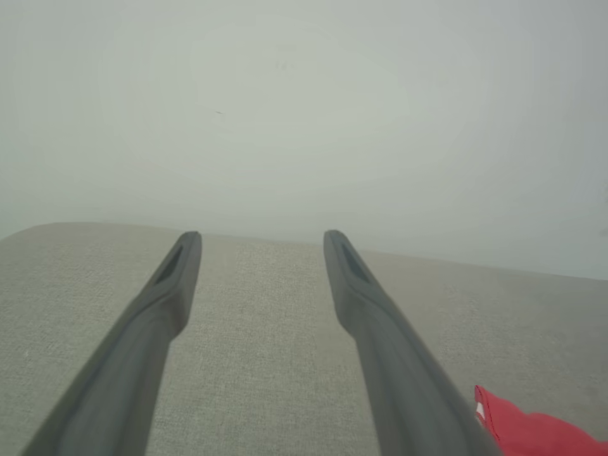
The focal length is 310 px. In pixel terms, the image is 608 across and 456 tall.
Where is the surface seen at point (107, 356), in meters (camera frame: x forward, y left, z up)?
(0.058, 0.039, -0.026)

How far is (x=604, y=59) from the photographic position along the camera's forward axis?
0.553m

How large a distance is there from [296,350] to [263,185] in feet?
1.331

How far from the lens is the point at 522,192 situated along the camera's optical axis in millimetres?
659

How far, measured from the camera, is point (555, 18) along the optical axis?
0.525 m

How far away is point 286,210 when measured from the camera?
658 millimetres

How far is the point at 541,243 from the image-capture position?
714 mm

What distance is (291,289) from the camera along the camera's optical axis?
0.366 meters

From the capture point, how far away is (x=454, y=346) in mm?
319

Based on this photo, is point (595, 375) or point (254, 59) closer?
point (595, 375)

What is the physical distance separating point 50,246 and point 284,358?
0.359 meters

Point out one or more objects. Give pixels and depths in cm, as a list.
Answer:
- bench [263,329]: 30.2 cm
- pale wall [277,95]: 55.8 cm

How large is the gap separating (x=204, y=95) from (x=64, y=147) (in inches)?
12.66

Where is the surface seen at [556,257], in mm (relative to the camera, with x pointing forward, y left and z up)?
(731, -567, -66)

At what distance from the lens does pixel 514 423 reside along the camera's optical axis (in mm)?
252

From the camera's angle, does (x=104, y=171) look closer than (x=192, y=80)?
No

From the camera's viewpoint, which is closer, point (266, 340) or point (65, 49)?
point (266, 340)

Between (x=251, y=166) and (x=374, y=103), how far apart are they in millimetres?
260
